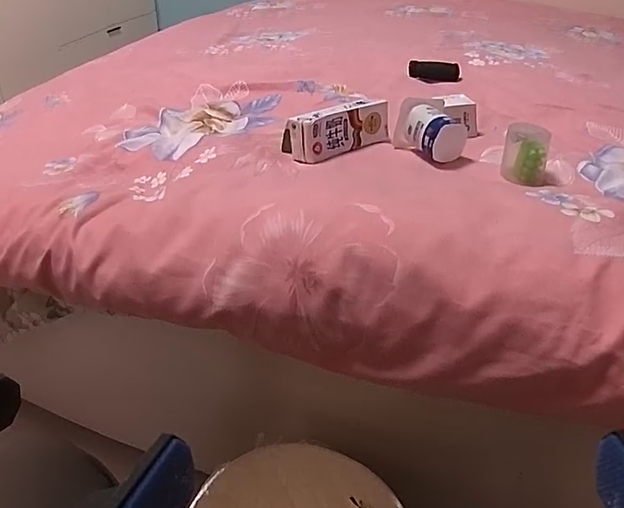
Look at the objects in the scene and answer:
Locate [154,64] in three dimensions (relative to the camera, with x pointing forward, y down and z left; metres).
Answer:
(1.051, -0.432, 0.370)

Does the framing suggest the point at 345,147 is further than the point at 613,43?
No

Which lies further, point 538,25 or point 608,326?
point 538,25

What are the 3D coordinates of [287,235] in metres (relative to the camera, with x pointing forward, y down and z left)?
(0.391, -0.015, 0.020)

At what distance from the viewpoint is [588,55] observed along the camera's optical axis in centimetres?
107.8

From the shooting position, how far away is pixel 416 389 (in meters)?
0.378

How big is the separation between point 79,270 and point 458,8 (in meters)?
1.702

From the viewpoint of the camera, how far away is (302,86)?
752 mm

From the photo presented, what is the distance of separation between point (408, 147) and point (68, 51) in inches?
89.11

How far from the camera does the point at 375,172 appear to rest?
489 mm

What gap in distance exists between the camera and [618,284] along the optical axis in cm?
31.6

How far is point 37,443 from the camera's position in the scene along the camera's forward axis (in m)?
0.383

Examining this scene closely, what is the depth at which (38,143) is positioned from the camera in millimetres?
704

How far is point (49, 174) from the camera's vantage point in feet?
1.885

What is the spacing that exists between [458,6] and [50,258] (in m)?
1.738

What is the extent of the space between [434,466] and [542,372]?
0.980 feet

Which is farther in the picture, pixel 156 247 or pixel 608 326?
pixel 156 247

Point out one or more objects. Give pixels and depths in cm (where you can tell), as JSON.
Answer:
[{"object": "small white box", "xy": [459, 108]}, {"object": "milk carton", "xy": [336, 133], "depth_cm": 53.9}, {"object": "pink floral bed", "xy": [441, 274], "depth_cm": 34.9}, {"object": "clear green-filled cup", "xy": [528, 153]}]
